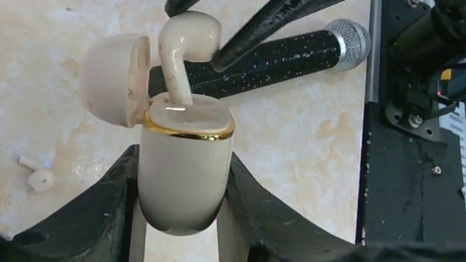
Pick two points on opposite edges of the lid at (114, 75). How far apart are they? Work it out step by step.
Physical span ≈ 2.1 cm
Edges: (112, 123), (116, 36)
Apparent span = √((116 - 112)² + (123 - 36)²) = 87 px
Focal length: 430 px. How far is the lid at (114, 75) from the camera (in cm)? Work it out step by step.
Distance from the camera = focal length × physical span / apparent span = 430 × 2.1 / 87 = 10.4 cm
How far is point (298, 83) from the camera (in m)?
0.422
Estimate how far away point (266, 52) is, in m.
0.373
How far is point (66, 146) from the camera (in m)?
0.319
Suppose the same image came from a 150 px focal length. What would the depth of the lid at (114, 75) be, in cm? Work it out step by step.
Distance from the camera = focal length × physical span / apparent span = 150 × 2.1 / 87 = 3.6 cm
